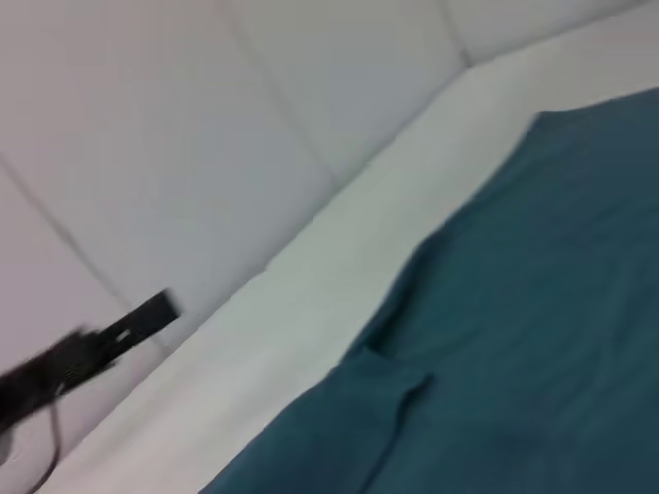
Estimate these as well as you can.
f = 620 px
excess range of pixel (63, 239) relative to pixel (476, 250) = 225 millimetres.
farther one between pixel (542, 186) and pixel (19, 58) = Pixel (19, 58).
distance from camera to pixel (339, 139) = 1057 millimetres.
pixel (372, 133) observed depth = 1095 millimetres.
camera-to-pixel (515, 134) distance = 793 millimetres.
